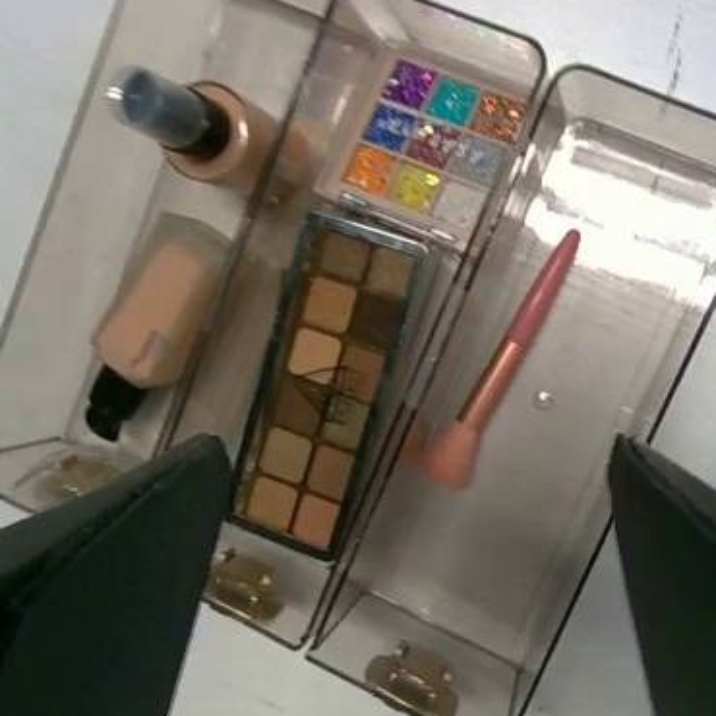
Suppose the brown palette @ (324, 387) stays put and the glittery palette @ (432, 134) is blown toward it. Would the glittery palette @ (432, 134) drift to the right in the photo? Format: JSON

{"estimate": "no"}

Answer false or true: the glittery palette @ (432, 134) is to the left of the brown palette @ (324, 387). Format: JSON

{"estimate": "false"}

